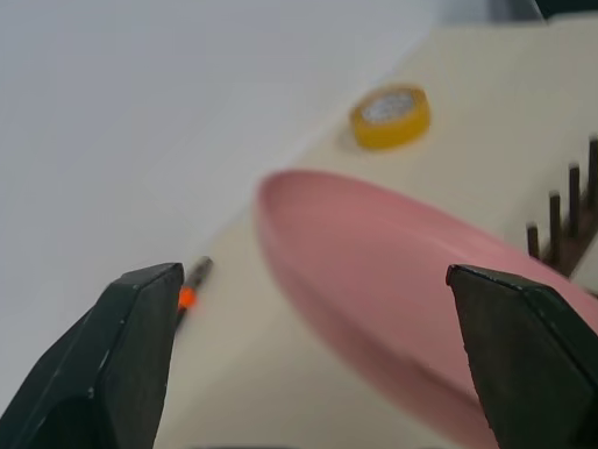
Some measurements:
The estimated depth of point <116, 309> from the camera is 71 mm.
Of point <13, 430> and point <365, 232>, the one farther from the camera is point <365, 232>.
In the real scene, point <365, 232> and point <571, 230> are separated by 243 mm, point to point.
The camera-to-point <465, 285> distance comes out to 99 mm.
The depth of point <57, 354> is 63 mm.
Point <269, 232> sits 174 mm from the camera.
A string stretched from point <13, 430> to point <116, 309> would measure 21 mm.
